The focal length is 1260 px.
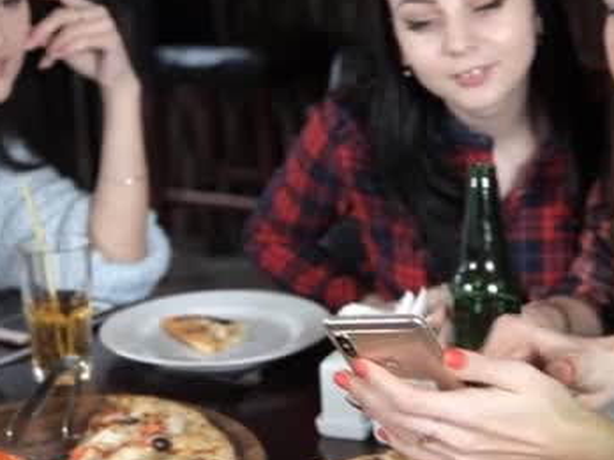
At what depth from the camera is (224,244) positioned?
17.1 feet

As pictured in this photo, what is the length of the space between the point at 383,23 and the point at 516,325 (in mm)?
836

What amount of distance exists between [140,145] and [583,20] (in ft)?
7.90

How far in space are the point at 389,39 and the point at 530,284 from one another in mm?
490

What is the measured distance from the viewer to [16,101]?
239cm

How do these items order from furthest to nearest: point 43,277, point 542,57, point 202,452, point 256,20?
point 256,20
point 542,57
point 43,277
point 202,452

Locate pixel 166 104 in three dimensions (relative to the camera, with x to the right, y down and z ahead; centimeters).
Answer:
(-60, -53, 536)

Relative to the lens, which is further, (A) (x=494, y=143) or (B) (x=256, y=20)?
(B) (x=256, y=20)

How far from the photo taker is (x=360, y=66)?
2.46m

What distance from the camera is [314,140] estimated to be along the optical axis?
7.78 ft

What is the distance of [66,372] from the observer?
1.57 metres

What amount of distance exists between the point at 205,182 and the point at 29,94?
9.74 feet

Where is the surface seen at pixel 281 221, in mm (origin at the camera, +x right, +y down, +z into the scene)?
(-49, -17, 2435)

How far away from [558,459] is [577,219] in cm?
106

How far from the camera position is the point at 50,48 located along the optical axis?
227cm

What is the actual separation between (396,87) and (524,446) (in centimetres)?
112

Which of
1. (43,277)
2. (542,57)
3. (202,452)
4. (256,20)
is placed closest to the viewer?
(202,452)

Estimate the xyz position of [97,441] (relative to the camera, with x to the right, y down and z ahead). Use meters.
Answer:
(-0.23, 0.23, 1.40)

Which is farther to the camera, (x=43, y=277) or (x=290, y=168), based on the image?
(x=290, y=168)

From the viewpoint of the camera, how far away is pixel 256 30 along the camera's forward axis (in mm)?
5109

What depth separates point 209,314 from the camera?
191cm

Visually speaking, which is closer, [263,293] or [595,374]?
[595,374]

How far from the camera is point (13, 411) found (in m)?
1.51
